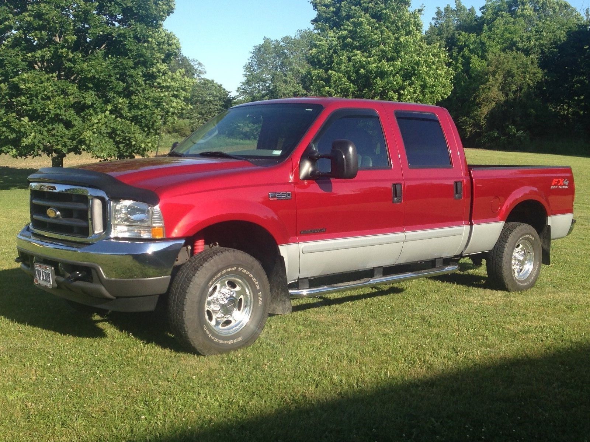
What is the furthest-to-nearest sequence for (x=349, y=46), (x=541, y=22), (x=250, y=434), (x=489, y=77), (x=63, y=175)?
(x=541, y=22) → (x=489, y=77) → (x=349, y=46) → (x=63, y=175) → (x=250, y=434)

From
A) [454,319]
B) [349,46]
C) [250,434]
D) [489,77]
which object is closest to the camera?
[250,434]

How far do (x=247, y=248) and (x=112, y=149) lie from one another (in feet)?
60.8

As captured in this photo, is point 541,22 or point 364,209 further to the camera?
point 541,22

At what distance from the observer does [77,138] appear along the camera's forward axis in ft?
72.1

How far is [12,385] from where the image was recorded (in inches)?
171

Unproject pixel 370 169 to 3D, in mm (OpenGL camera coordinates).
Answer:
(720, 497, -6031)

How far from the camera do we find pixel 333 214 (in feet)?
18.6

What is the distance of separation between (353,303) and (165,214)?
9.37 feet

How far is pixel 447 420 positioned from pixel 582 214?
45.3ft

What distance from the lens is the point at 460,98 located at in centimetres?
6100

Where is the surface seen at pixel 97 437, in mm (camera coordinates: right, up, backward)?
(-1138, -1246, -3623)

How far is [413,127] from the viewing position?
6.67m

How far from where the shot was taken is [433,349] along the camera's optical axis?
526 centimetres

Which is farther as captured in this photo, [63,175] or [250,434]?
[63,175]

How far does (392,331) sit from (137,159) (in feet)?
9.32

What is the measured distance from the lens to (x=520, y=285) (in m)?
7.66

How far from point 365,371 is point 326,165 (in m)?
1.89

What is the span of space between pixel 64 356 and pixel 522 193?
17.6 feet

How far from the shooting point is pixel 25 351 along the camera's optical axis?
5055 millimetres

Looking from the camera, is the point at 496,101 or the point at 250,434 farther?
the point at 496,101

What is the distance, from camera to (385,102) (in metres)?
6.48

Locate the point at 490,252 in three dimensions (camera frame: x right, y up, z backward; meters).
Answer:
(2.35, -0.38, -7.54)
